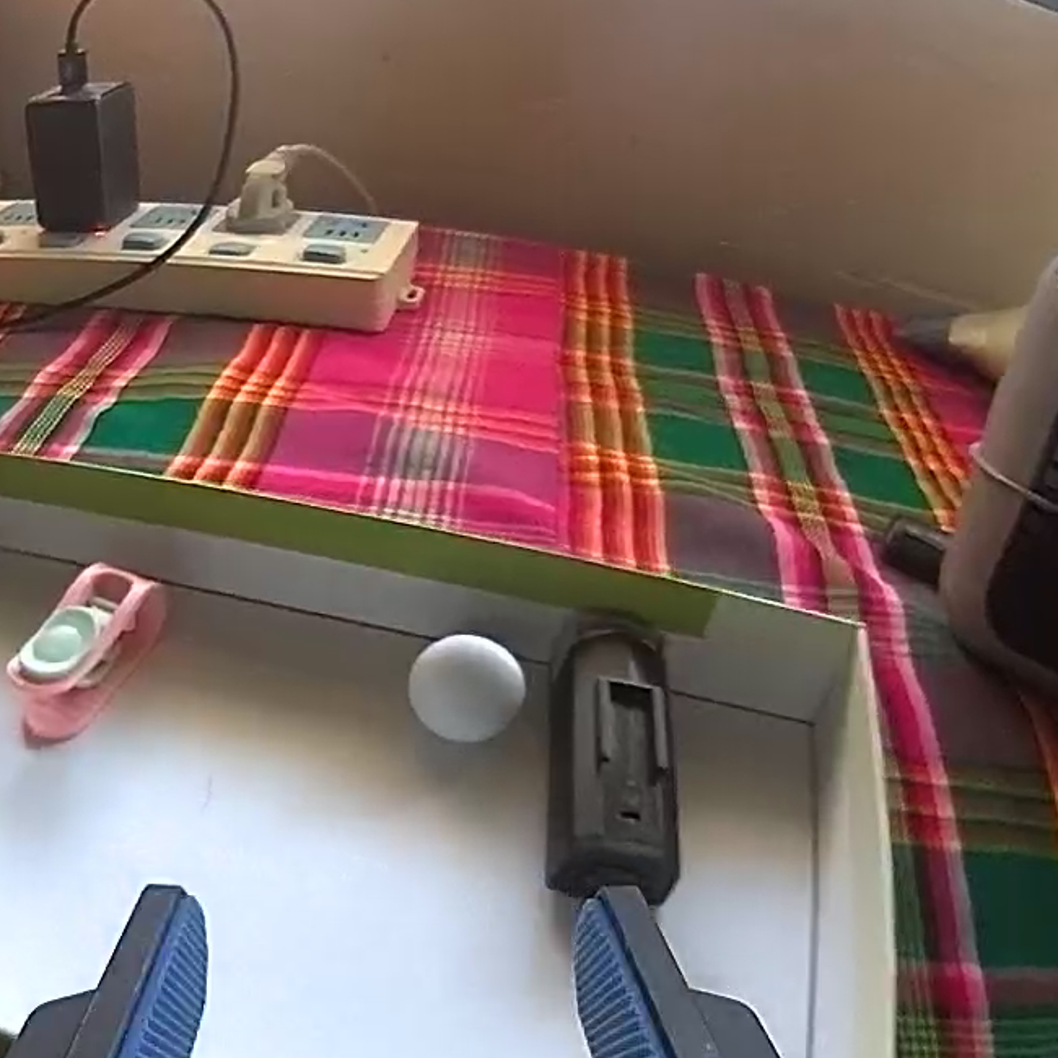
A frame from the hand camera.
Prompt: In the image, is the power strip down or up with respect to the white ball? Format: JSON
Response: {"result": "up"}

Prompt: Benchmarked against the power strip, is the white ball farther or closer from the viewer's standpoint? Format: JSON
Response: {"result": "closer"}

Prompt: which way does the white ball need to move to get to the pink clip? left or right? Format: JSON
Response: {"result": "left"}

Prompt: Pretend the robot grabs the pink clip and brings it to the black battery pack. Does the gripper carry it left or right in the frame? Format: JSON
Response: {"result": "right"}

